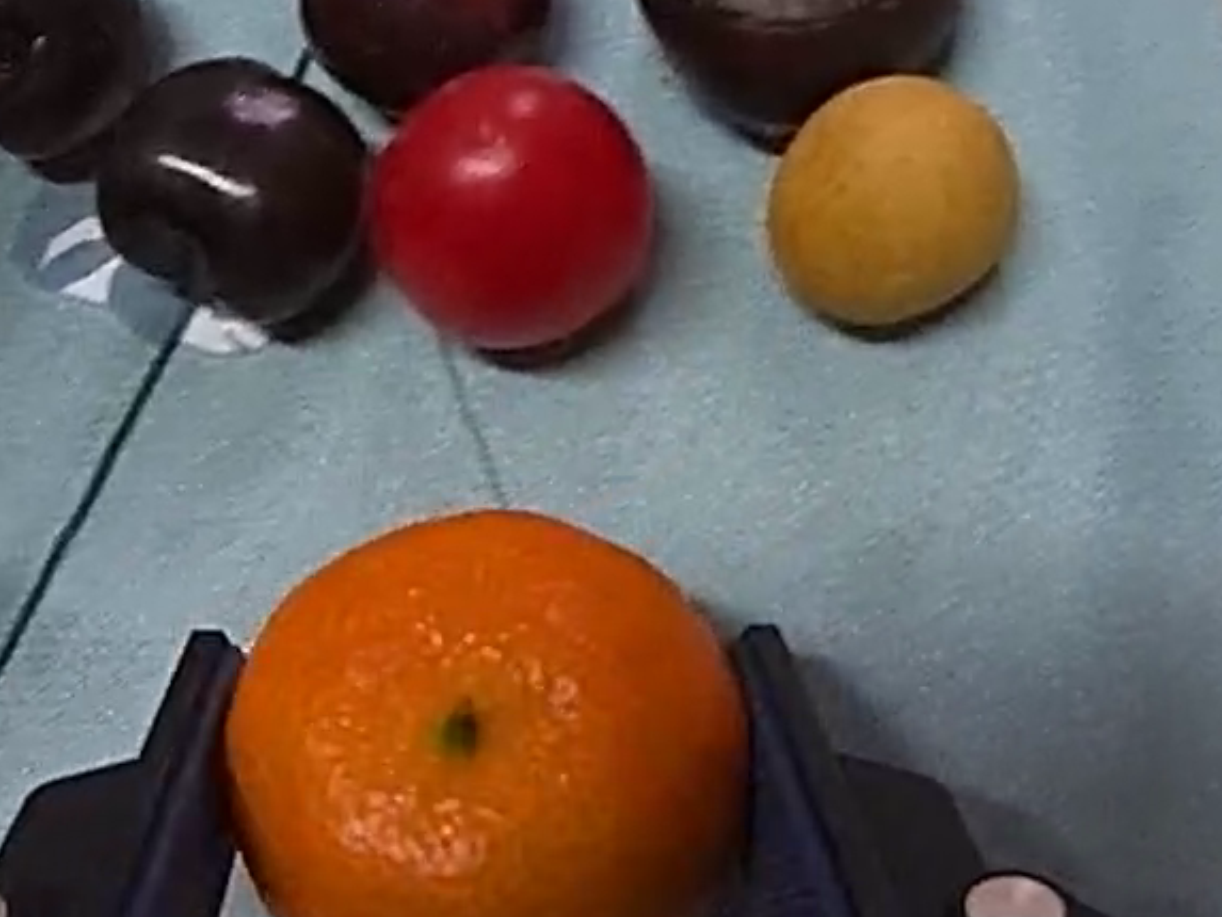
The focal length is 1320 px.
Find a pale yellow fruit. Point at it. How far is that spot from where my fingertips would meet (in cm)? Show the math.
Where the fingertips would meet: pixel (504, 696), depth ≈ 12.9 cm
Pale yellow fruit: pixel (894, 186), depth ≈ 12.8 cm
Ahead = object depth - fingertip depth = 12.8 - 12.9 = -0.1 cm
Right of the fingertips ≈ 3.9 cm
Down from the fingertips ≈ -5.1 cm
Distance = sqrt(ahead^2 + right^2 + down^2) = sqrt((-0.1)^2 + 3.9^2 + (-5.1)^2) = 6.4 cm
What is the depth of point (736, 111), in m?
0.150
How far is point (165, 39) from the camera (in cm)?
18.3
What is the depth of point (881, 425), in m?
0.139
